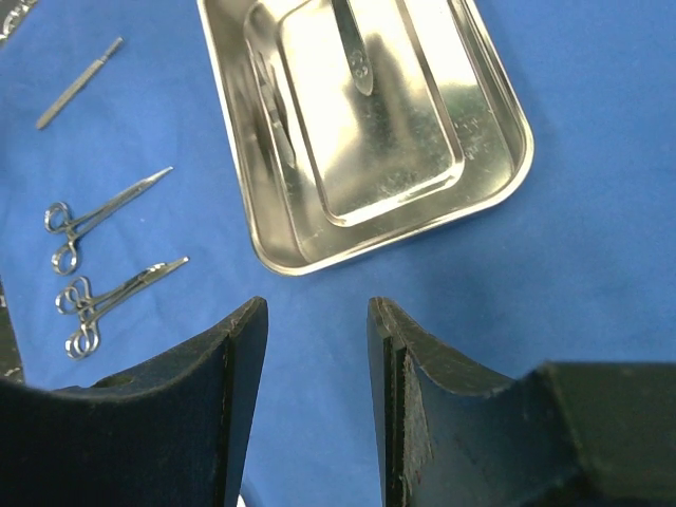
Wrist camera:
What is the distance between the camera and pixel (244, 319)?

11.5 cm

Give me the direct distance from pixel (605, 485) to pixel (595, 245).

21.7 cm

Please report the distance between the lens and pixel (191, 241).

31.8 cm

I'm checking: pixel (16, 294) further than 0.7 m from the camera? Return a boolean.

false

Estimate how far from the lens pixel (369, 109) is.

27.4 cm

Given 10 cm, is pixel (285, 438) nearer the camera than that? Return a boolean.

false

